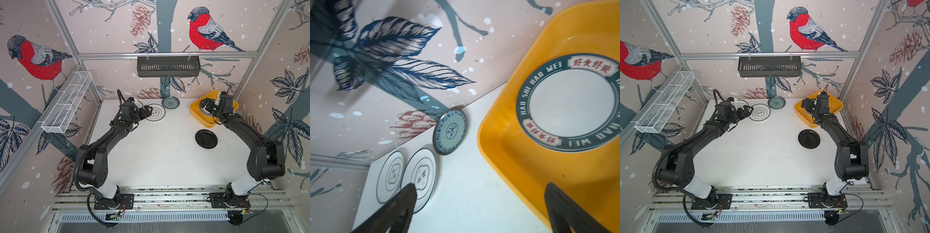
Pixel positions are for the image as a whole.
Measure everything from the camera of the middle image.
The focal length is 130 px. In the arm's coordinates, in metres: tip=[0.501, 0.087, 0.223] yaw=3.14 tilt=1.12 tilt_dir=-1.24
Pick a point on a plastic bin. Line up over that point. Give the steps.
Plastic bin: at (516, 171)
Spot straight below the gripper: (536, 194)
Error right in the picture ≈ -0.035 m
Error up in the picture ≈ 0.039 m
Picture right, in the arm's axes = (cos(yaw), sin(yaw)) = (cos(3.14), sin(3.14)) = (-1.000, 0.002)
Picture up, in the arm's axes = (-sin(yaw), cos(yaw)) = (-0.002, -1.000)
Move = error right × picture right + error up × picture up = -0.035 × (-1.000, 0.002) + 0.039 × (-0.002, -1.000) = (0.035, -0.039) m
Goal = tip + move = (0.501, 0.087) + (0.035, -0.039) = (0.536, 0.048) m
Distance to move = √(0.035² + (-0.039)²) = 0.052 m
Lined up to begin with (within 0.02 m)? 0.052 ≥ 0.02, so no
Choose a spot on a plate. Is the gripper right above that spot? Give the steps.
Plate: at (572, 103)
Spot straight below the gripper: (536, 194)
Error right in the picture ≈ 0.092 m
Error up in the picture ≈ 0.128 m
Picture right, in the arm's axes = (cos(yaw), sin(yaw)) = (cos(3.14), sin(3.14)) = (-1.000, 0.002)
Picture up, in the arm's axes = (-sin(yaw), cos(yaw)) = (-0.002, -1.000)
Move = error right × picture right + error up × picture up = 0.092 × (-1.000, 0.002) + 0.128 × (-0.002, -1.000) = (-0.092, -0.128) m
Goal = tip + move = (0.501, 0.087) + (-0.092, -0.128) = (0.409, -0.041) m
Distance to move = √((-0.092)² + (-0.128)²) = 0.158 m
Lined up (within 0.02 m)? 0.158 ≥ 0.02, so no
